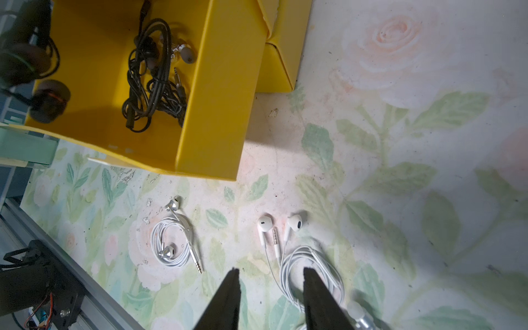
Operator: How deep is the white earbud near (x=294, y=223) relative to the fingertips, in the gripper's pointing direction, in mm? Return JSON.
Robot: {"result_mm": 81}
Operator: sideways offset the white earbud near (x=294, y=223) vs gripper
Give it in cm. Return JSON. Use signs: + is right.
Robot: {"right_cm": 2.7}
